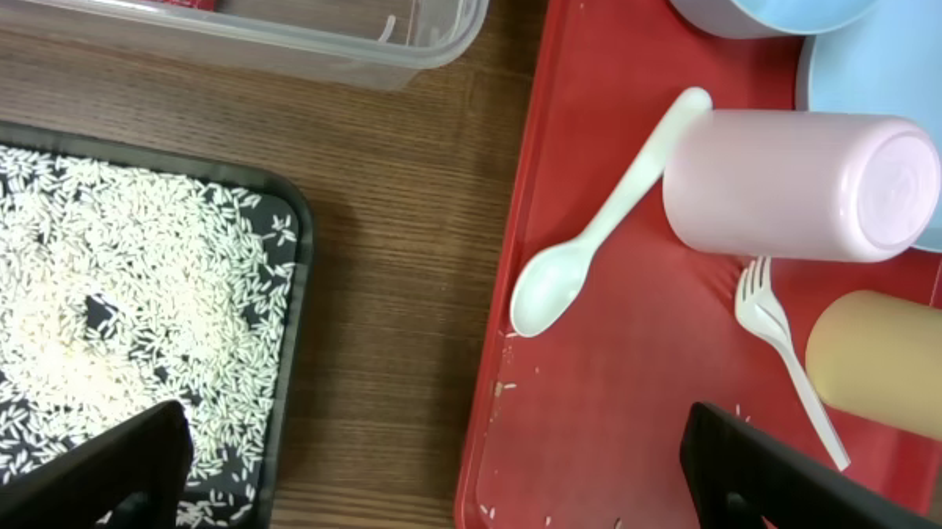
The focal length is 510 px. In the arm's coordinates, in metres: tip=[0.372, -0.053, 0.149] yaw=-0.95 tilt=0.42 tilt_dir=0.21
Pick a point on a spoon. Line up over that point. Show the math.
Spoon: at (553, 277)
Spot straight below the gripper: (380, 292)
Gap right in the image ≈ 0.088 m
Gap up in the image ≈ 0.008 m
Image right, in the arm's axes = (cos(yaw), sin(yaw)) = (cos(-0.95), sin(-0.95)) = (0.582, -0.813)
Image up, in the arm's axes = (-sin(yaw), cos(yaw)) = (0.813, 0.582)
Move = gap right × image right + gap up × image up = 0.088 × (0.582, -0.813) + 0.008 × (0.813, 0.582) = (0.058, -0.067) m
New position = tip + move = (0.372, -0.053) + (0.058, -0.067) = (0.430, -0.120) m
Distance to move = √(0.058² + (-0.067)²) = 0.089 m
Lined up before moving (within 0.02 m)? 0.089 ≥ 0.02, so no
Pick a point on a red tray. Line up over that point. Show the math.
Red tray: at (587, 393)
Spot straight below the gripper: (380, 292)
Gap right in the image ≈ 0.113 m
Gap up in the image ≈ -0.056 m
Image right, in the arm's axes = (cos(yaw), sin(yaw)) = (cos(-0.95), sin(-0.95)) = (0.582, -0.813)
Image up, in the arm's axes = (-sin(yaw), cos(yaw)) = (0.813, 0.582)
Move = gap right × image right + gap up × image up = 0.113 × (0.582, -0.813) + (-0.056) × (0.813, 0.582) = (0.020, -0.124) m
New position = tip + move = (0.372, -0.053) + (0.020, -0.124) = (0.392, -0.177) m
Distance to move = √(0.020² + (-0.124)²) = 0.126 m
Lined up before moving (within 0.02 m)? 0.126 ≥ 0.02, so no
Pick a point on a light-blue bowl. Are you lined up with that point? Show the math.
Light-blue bowl: at (870, 65)
Spot straight below the gripper: (380, 292)
Gap right in the image ≈ 0.276 m
Gap up in the image ≈ 0.127 m
Image right, in the arm's axes = (cos(yaw), sin(yaw)) = (cos(-0.95), sin(-0.95)) = (0.582, -0.813)
Image up, in the arm's axes = (-sin(yaw), cos(yaw)) = (0.813, 0.582)
Move = gap right × image right + gap up × image up = 0.276 × (0.582, -0.813) + 0.127 × (0.813, 0.582) = (0.264, -0.150) m
New position = tip + move = (0.372, -0.053) + (0.264, -0.150) = (0.636, -0.203) m
Distance to move = √(0.264² + (-0.150)²) = 0.304 m
Lined up (within 0.02 m)? 0.304 ≥ 0.02, so no
